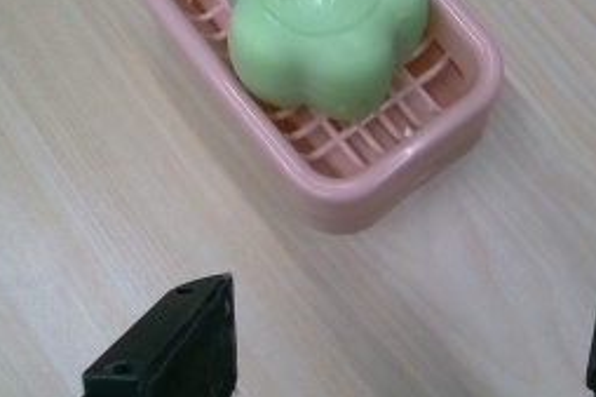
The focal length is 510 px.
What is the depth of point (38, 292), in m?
0.184
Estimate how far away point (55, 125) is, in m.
0.196
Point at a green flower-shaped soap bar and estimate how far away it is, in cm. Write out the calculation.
Location: (324, 38)
Edges: (231, 52), (409, 52)
Apparent size = 409 - 231 = 178 px
True size ≈ 5.6 cm
Depth = focal length · true size / apparent size = 510 · 5.6 / 178 = 16.0 cm
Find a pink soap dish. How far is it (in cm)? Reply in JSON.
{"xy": [369, 177], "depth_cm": 16.0}
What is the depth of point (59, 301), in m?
0.184
